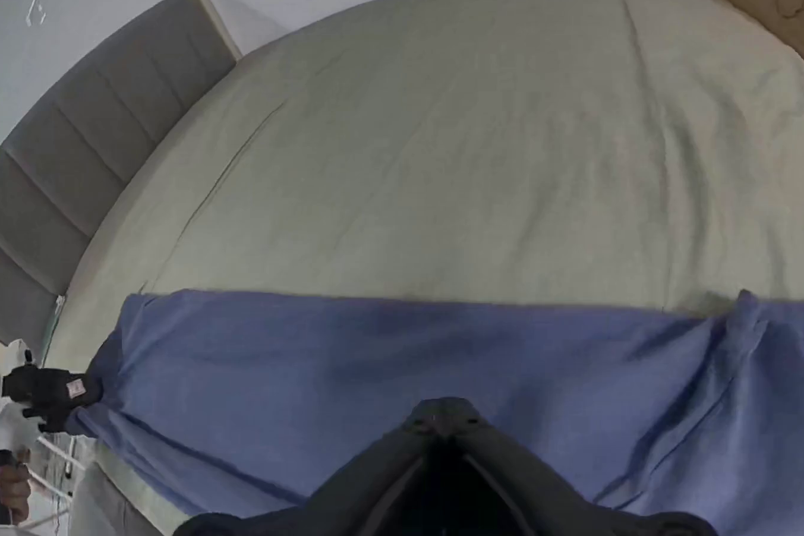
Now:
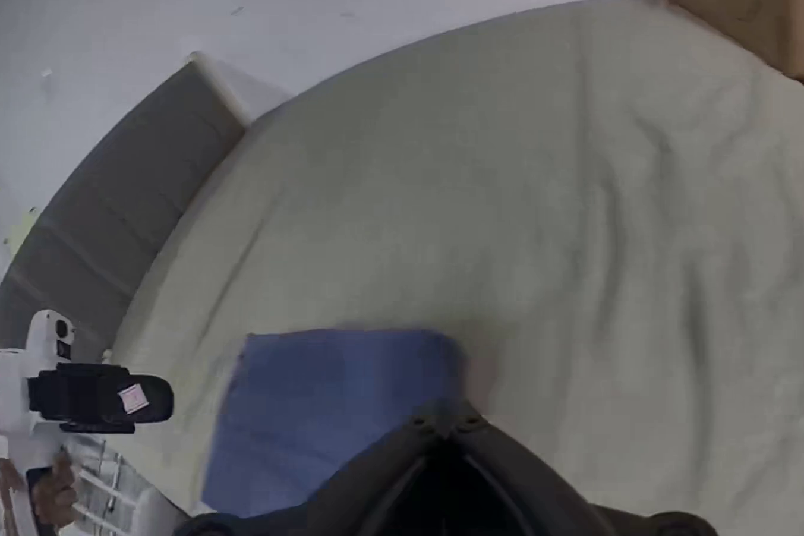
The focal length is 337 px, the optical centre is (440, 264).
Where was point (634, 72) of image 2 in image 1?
[683, 37]
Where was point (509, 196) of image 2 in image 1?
[562, 127]
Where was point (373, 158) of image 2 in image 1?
[386, 80]
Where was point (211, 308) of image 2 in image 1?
[173, 241]
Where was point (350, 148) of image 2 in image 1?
[357, 72]
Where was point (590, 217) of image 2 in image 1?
[662, 160]
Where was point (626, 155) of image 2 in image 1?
[690, 107]
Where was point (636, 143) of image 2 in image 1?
[698, 98]
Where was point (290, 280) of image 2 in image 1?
[272, 207]
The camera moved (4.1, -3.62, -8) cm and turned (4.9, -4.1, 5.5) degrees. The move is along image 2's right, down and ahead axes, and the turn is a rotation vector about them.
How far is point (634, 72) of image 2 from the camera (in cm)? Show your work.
Same point in image 1: (683, 37)
Lens distortion: too large to triangulate
Estimated depth ≈ 41.5 cm
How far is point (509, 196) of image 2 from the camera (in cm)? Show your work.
Same point in image 1: (562, 127)
Lens distortion: too large to triangulate
Estimated depth ≈ 34.8 cm
